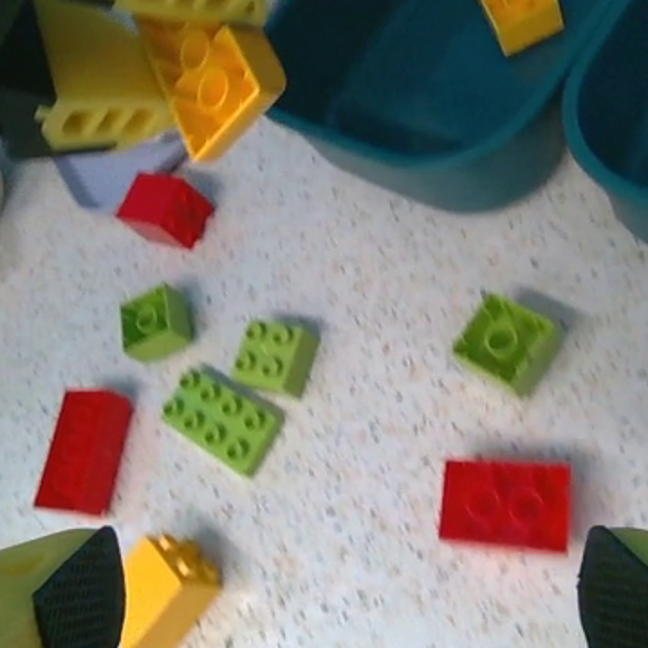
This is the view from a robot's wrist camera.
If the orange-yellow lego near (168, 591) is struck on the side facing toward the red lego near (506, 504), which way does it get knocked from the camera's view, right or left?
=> left
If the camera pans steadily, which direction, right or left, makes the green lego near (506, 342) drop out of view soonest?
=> left
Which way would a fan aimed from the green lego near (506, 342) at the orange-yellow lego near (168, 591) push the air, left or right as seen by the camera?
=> left
